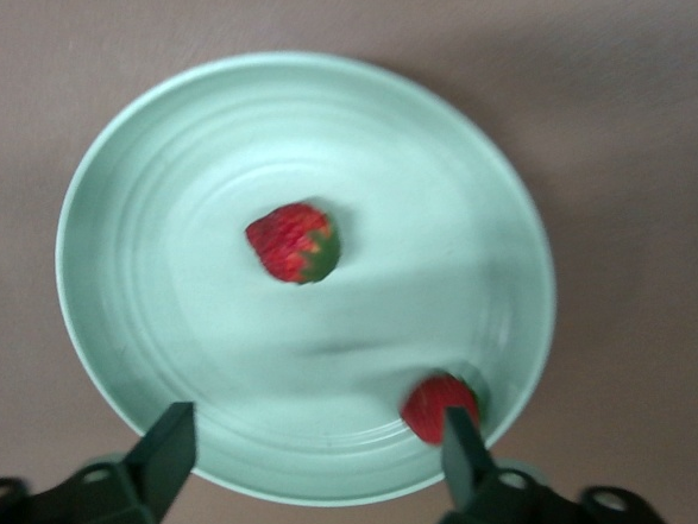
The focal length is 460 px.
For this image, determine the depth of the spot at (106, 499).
About 9.8cm

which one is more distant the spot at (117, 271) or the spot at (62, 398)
The spot at (62, 398)

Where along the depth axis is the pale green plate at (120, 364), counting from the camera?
About 21.2cm

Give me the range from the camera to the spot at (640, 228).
About 18.4cm

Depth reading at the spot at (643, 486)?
About 23.1cm

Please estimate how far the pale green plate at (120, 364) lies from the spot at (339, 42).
About 17.0cm

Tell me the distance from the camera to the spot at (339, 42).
About 17.0cm

